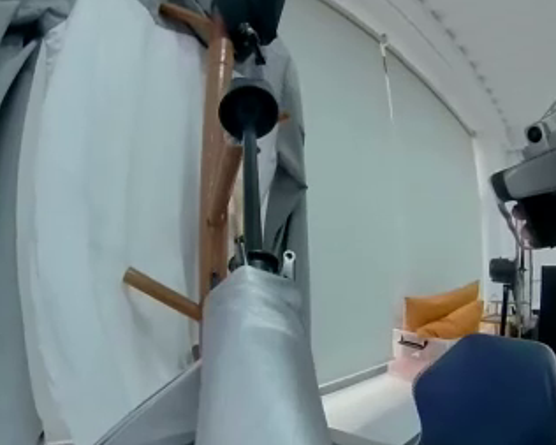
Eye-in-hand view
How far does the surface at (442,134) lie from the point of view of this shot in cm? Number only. 209.2
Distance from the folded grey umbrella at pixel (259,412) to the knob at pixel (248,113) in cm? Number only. 16.8
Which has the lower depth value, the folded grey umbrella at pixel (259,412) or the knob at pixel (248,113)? folded grey umbrella
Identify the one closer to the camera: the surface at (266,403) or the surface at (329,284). surface at (266,403)
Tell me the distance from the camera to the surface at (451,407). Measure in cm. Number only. 57.9
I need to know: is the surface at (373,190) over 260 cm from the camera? No.
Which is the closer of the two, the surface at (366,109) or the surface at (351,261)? surface at (351,261)
